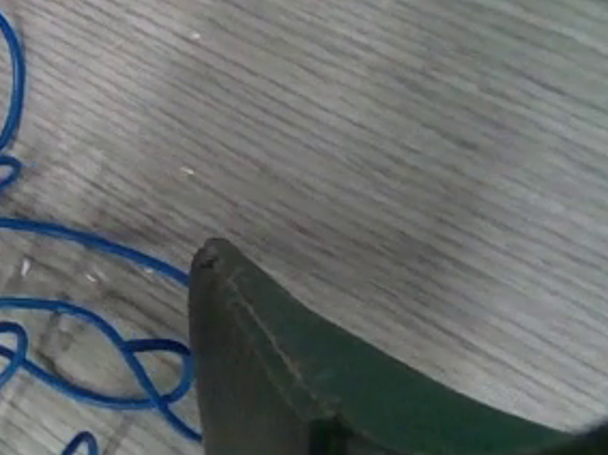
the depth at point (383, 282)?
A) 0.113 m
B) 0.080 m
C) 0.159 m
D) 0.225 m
C) 0.159 m
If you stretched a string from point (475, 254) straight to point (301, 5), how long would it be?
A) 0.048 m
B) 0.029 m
A) 0.048 m
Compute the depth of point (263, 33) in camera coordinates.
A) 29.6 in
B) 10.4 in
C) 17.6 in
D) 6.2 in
D) 6.2 in
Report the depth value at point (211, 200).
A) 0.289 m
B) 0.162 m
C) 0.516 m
B) 0.162 m
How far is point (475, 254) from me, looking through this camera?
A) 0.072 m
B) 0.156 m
B) 0.156 m
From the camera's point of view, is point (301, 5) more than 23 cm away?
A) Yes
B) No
B) No
